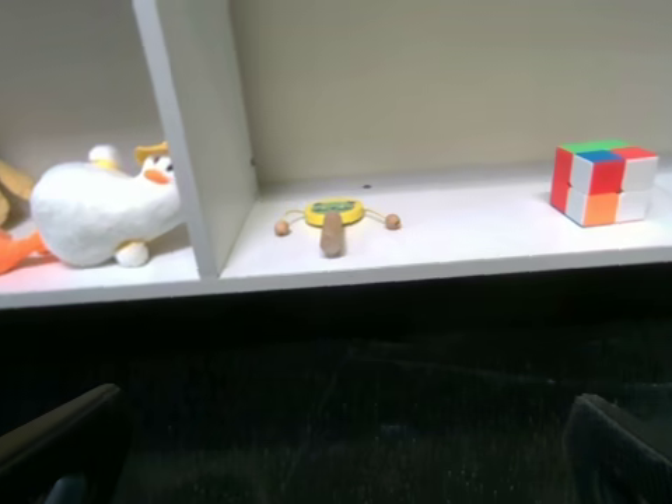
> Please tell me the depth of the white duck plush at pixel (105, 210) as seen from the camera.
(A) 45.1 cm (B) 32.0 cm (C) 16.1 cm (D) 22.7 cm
B
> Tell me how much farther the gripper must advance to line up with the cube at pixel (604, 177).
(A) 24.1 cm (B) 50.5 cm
A
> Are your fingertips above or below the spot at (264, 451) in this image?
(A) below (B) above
B
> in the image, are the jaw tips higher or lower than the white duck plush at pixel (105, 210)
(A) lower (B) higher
A
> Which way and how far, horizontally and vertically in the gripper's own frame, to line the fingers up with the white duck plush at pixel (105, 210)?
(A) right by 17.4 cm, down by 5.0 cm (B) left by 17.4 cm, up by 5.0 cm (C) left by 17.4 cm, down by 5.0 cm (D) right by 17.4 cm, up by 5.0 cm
C
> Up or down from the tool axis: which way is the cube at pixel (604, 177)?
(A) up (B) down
B
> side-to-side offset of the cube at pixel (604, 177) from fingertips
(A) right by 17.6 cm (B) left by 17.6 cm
A
